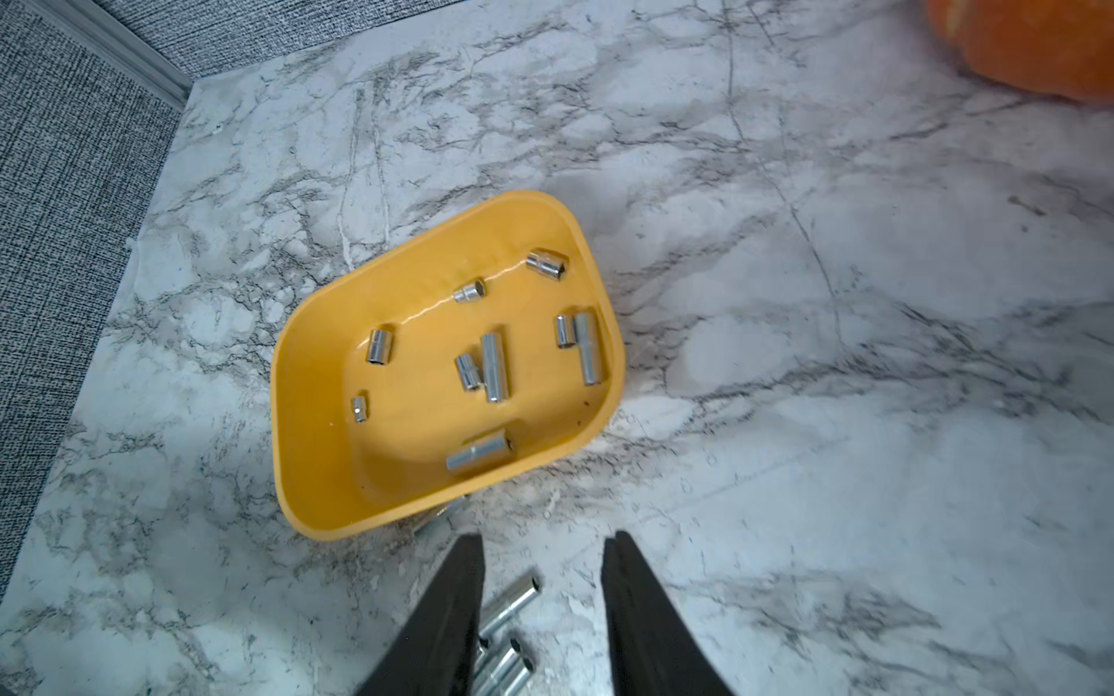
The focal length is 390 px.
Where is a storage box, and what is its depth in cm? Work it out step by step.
Pixel: (289, 421)
Endpoints: (387, 253), (479, 489)
Span in the image = sqrt((479 - 387)**2 + (489 - 253)**2) = 253 px
Real span ~ 16.7 cm
Distance = focal length * real span / span in the image = 390 * 16.7 / 253 = 25.7 cm
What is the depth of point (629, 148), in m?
0.316
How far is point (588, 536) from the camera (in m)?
0.254
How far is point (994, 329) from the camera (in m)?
0.217
